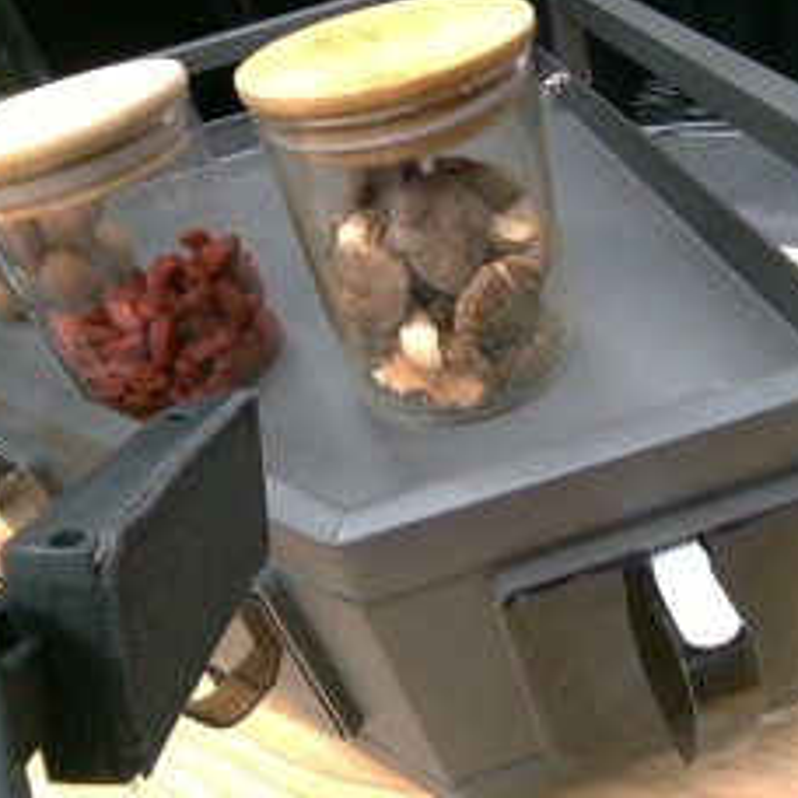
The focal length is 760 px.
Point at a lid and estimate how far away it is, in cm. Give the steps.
Location: (400, 54)
Edges: (236, 87), (535, 27)
Apparent span = √((535 - 236)² + (87 - 27)²) = 305 px
Physical span ≈ 6.4 cm
Distance = focal length · physical span / apparent span = 760 · 6.4 / 305 = 15.9 cm
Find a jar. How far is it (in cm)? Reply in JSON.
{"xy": [71, 169], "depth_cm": 17.2}
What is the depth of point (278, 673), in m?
0.232
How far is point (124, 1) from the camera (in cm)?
116.7
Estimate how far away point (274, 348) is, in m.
0.231
